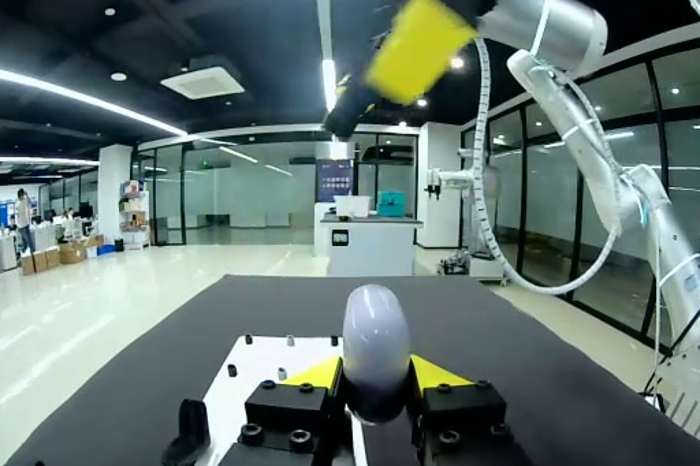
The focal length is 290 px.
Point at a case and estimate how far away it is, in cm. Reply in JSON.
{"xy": [375, 350], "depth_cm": 9.6}
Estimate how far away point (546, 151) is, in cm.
290.8
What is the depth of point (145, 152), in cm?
442.2
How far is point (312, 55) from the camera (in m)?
2.798
